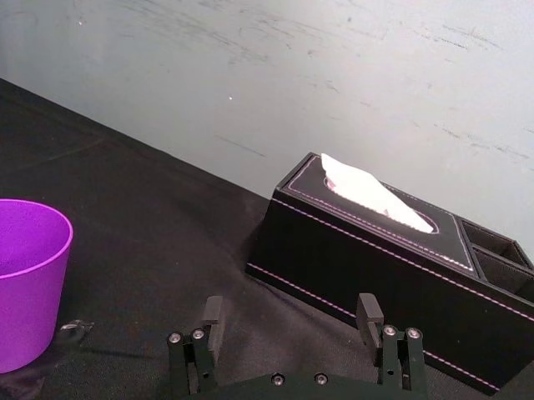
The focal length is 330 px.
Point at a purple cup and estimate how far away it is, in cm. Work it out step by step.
Location: (36, 232)
Endpoints: (36, 202), (36, 357)
Span in pixels = 357 - 202 = 155 px
Real span ≈ 9.1 cm
Depth = focal length * real span / span in pixels = 330 * 9.1 / 155 = 19.4 cm
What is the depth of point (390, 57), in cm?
56.0
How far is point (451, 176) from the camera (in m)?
0.596
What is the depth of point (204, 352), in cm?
14.5
